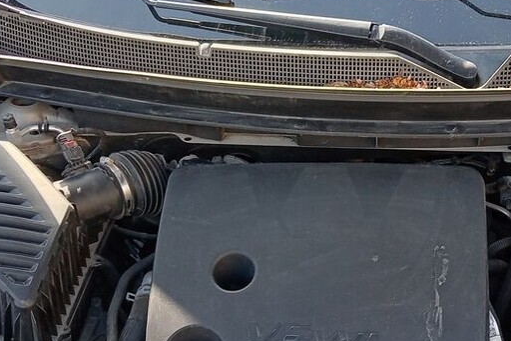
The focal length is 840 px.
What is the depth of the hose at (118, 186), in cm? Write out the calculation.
Opposite edges: (55, 185), (167, 177)
Actual size ≈ 15.7 cm
Apparent size = √((167 - 55)² + (185 - 177)²) = 112 px
Distance from the camera = focal length · actual size / apparent size = 840 · 15.7 / 112 = 117.8 cm
